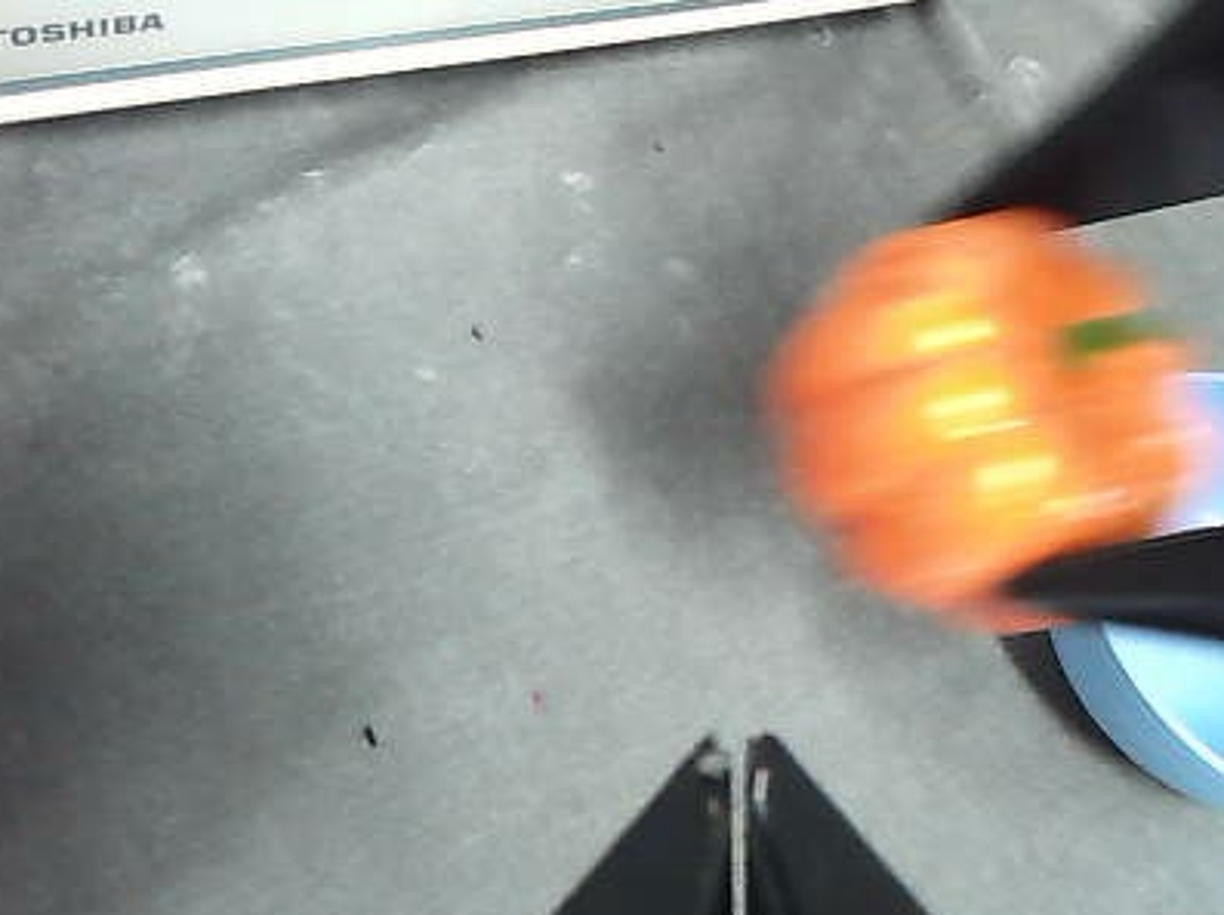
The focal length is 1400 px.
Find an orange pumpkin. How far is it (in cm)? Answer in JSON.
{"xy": [981, 414], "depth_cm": 23.1}
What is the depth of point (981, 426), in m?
0.230
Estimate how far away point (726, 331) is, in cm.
44.1
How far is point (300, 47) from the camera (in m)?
0.385
